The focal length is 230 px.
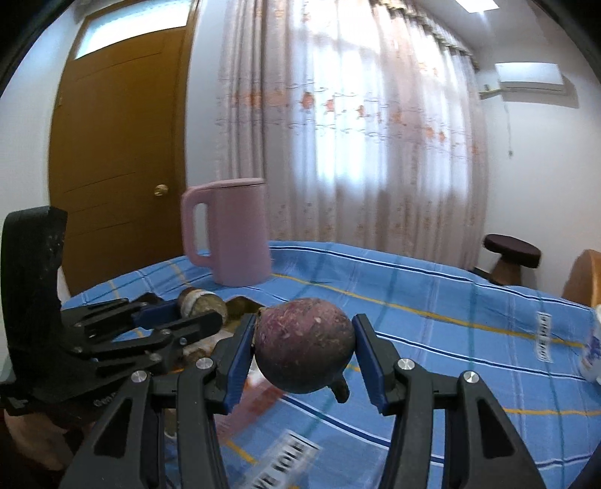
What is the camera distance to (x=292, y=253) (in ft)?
1.759

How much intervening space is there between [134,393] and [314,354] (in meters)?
0.072

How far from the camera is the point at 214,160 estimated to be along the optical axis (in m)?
0.884

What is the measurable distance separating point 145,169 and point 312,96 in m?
0.882

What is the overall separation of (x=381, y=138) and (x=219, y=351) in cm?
146.6

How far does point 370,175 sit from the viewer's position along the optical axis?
125.4cm

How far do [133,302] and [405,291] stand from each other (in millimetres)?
390

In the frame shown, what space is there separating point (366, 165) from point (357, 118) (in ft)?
0.929

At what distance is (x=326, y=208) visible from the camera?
1.214m

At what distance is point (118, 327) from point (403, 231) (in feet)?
4.960

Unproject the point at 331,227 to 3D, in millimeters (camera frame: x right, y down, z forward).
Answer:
(160, -175, 1271)

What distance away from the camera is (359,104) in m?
1.071

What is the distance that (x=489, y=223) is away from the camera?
1805 mm

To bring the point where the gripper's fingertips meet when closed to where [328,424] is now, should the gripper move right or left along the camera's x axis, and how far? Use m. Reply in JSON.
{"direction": "right", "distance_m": 0.023}

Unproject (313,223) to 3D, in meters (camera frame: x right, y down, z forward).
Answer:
(0.050, -0.180, 1.160)

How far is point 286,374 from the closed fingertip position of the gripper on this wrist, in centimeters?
4.4

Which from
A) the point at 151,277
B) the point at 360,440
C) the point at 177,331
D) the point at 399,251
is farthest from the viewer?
the point at 399,251

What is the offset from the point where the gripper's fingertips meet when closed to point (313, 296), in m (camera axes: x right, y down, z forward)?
(0.018, 0.031, 0.287)

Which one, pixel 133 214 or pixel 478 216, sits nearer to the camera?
pixel 133 214

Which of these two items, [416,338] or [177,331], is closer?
[177,331]

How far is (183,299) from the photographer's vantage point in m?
0.164

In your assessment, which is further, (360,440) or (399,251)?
(399,251)

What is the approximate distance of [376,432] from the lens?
0.538ft

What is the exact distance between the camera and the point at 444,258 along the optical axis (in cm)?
177.3

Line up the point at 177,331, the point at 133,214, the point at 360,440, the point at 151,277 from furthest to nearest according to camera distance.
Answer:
the point at 133,214 > the point at 151,277 > the point at 360,440 > the point at 177,331

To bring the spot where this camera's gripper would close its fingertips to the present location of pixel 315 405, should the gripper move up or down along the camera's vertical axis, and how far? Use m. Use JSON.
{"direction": "down", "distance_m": 0.114}

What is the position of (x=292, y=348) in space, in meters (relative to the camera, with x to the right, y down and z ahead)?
(-0.004, 0.036, 0.088)
